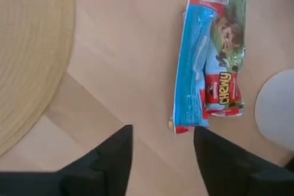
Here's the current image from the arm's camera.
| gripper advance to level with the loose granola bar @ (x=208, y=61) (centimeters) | 10 |
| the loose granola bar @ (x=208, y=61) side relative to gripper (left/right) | right |
